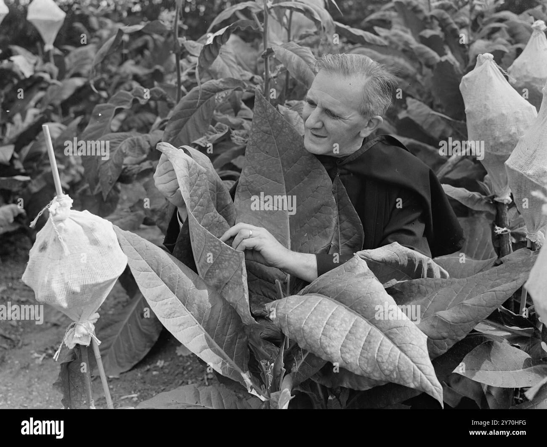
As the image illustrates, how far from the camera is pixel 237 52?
345 centimetres

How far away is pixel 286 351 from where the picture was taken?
64.4 inches

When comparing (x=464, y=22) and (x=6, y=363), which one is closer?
(x=6, y=363)

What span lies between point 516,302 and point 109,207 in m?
1.88

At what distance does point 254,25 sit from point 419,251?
3.85ft

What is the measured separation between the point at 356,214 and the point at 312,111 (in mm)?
343

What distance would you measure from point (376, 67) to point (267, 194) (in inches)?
19.6

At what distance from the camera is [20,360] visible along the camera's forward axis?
281cm

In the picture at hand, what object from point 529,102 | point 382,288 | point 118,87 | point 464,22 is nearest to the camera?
point 382,288

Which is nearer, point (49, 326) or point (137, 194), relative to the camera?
point (49, 326)

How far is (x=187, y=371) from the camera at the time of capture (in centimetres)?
270

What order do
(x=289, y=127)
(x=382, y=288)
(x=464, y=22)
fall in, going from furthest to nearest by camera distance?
(x=464, y=22), (x=289, y=127), (x=382, y=288)

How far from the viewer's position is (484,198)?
210 cm

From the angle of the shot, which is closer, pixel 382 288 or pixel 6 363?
pixel 382 288

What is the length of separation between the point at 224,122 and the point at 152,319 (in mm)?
941

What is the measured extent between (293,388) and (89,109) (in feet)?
11.3

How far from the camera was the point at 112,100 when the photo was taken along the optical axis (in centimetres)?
284

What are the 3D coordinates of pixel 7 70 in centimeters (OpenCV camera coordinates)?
(-182, -104, 421)

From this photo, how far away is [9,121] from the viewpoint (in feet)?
13.2

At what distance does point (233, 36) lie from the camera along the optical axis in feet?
11.8

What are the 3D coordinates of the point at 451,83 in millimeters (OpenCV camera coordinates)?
(881, -695, 3047)

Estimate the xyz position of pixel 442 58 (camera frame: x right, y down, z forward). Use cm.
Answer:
(86, -83, 311)

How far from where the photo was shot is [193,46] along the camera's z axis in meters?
2.63
